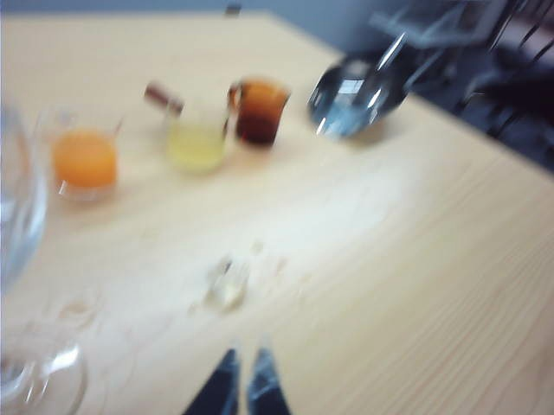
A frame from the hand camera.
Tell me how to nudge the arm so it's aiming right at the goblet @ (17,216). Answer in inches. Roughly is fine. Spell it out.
Left: three inches, up: one inch
